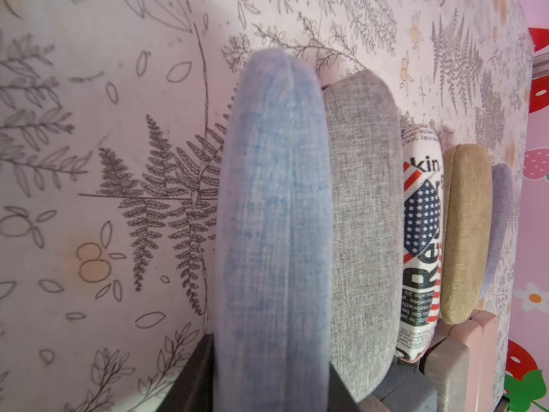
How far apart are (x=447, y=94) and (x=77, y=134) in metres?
0.31

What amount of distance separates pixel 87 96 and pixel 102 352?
83 mm

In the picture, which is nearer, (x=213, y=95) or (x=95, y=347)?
(x=95, y=347)

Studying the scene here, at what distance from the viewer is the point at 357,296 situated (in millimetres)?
114

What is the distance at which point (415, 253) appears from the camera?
0.492 ft

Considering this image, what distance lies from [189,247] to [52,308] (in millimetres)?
46

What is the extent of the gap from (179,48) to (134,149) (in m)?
0.04

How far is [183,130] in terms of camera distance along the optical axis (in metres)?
0.09

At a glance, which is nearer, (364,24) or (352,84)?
(352,84)

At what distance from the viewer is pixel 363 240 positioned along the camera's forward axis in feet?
0.37

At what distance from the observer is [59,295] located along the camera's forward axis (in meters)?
0.07

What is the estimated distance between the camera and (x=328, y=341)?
2.60 inches

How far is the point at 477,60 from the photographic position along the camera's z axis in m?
0.30

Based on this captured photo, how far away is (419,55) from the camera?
0.681ft

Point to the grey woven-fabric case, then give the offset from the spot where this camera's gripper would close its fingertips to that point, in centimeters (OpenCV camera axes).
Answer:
(363, 232), offset (4.6, -4.1, 2.0)

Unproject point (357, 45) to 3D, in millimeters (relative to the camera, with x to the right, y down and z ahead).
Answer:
(54, -99, 157)

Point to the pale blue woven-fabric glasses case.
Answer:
[273,232]

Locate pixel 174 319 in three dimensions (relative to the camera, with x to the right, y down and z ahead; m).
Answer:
(-0.042, 0.044, 0.093)

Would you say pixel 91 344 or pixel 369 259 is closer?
pixel 91 344
